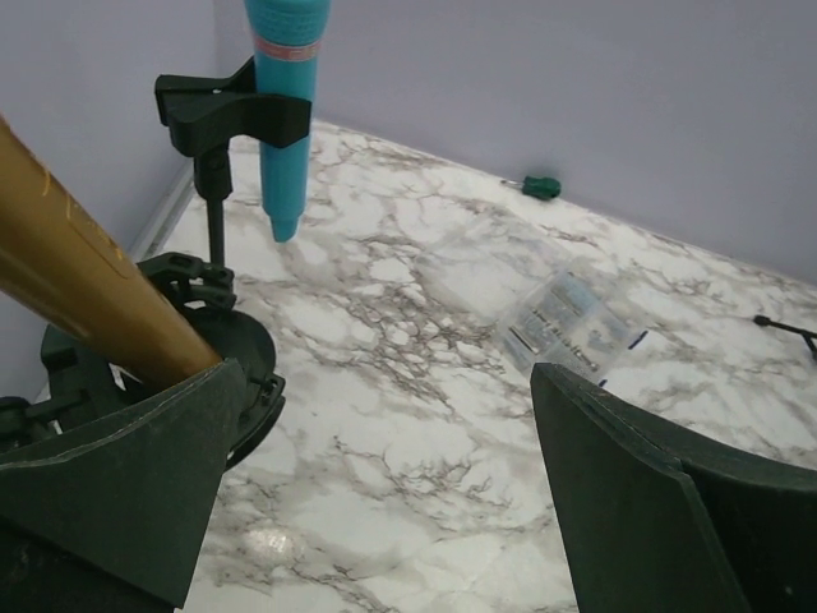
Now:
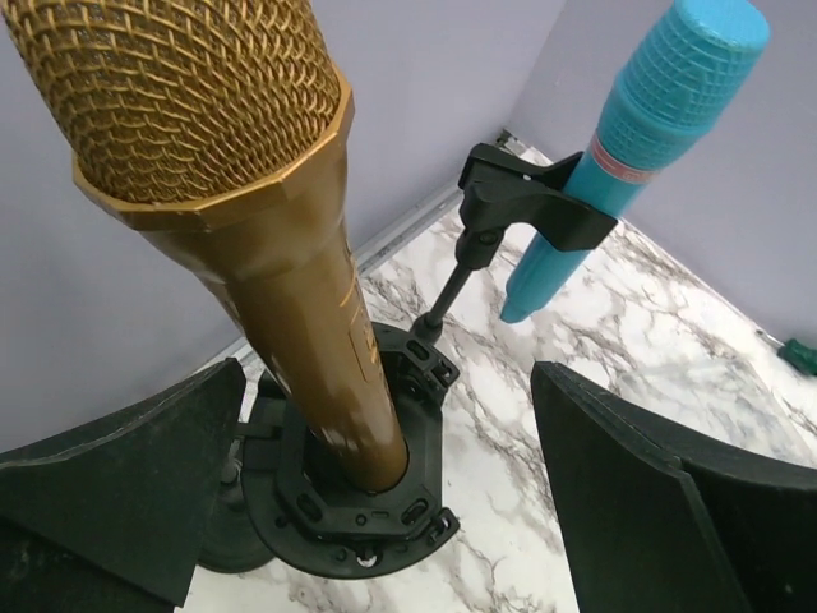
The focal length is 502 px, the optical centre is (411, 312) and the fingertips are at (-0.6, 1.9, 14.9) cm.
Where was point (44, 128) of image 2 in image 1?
out of view
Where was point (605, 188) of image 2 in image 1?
[285, 75]
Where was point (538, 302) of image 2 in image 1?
[295, 207]
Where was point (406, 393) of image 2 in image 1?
[205, 319]
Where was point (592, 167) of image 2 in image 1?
[266, 61]
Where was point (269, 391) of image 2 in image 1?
[61, 363]
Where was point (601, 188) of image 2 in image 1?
[282, 76]
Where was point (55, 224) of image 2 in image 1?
out of view
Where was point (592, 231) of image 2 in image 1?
[296, 117]
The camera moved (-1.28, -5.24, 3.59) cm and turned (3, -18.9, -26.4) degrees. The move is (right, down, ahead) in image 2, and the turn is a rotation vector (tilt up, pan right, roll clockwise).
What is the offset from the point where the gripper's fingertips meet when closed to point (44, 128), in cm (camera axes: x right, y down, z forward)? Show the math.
In image 1: out of view, so can't triangulate
Depth by eye ≈ 22.0 cm
Right of the camera ≈ -16.4 cm
Down from the camera ≈ -8.2 cm
From the fingertips = (right, down, depth) − fingertips = (-16.4, -8.2, 22.0) − (-0.6, 1.9, 14.9) = (-15.8, -10.1, 7.1) cm
Between the fingers? no
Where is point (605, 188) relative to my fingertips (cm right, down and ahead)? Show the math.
In image 1: (285, 75)
Lens distortion: small
With the camera's turn undone = (285, 75) rotated by (-3, 18.9, 26.4) degrees = (559, 111)
Disparity in y = 111 − 188 = -77 px
Pixels from centre = 111 − 312 = -201 px
Depth = (focal length × move down − pixels from centre × move ahead) ÷ disparity = (502 × (-5.24) − (-201) × 3.59) ÷ (-77) = (-2630.48 − (-721.59)) ÷ (-77) = -1908.89 ÷ (-77) = 24.8 cm
Right of the camera = (x − centre x) × depth ÷ focal length = (605 − 411) × 24.8 ÷ 502 = 9.6 cm
Down from the camera = (y − centre y) × depth ÷ focal length = (188 − 312) × 24.8 ÷ 502 = -6.1 cm
From the fingertips = (right, down, depth) − fingertips = (9.6, -6.1, 24.8) − (-0.6, 1.9, 14.9) = (10.2, -8.0, 9.9) cm
Between the fingers? no
